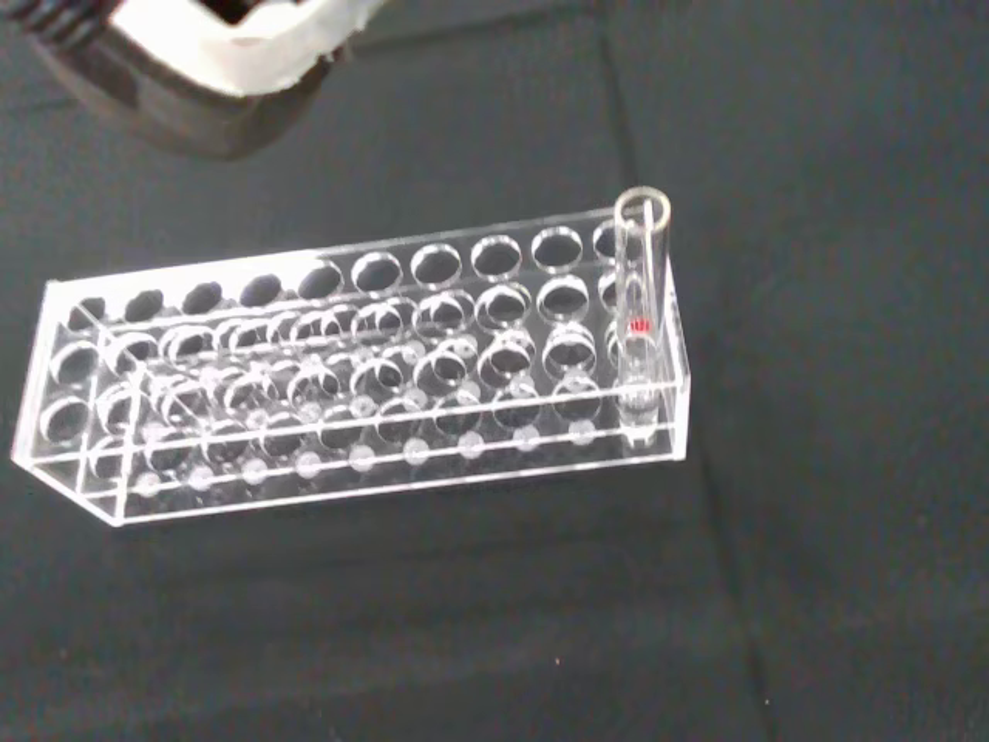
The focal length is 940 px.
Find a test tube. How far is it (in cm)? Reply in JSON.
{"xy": [640, 207], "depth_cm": 28.4}
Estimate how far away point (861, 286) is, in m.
0.422
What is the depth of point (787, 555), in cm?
37.0
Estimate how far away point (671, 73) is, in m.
0.499
